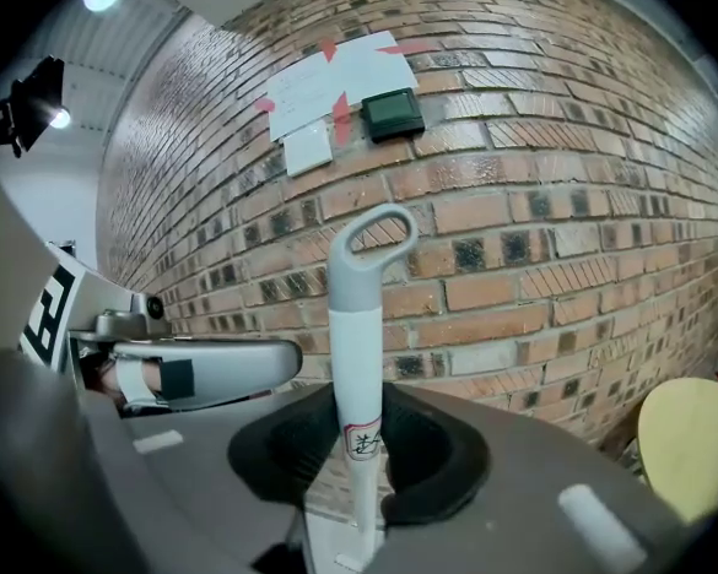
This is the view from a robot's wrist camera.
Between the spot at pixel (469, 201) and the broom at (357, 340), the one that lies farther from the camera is the spot at pixel (469, 201).
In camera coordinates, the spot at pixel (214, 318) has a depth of forty-five centimetres.
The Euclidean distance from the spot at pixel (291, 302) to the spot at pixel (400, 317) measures twenty-one centimetres.
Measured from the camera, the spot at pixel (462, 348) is twenty-seven centimetres away.
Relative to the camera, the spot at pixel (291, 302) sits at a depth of thirty-five centimetres.
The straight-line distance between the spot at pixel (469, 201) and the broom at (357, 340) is twenty-seven centimetres.
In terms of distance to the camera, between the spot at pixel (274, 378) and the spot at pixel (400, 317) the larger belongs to the spot at pixel (400, 317).
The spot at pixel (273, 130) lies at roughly thirty centimetres from the camera.
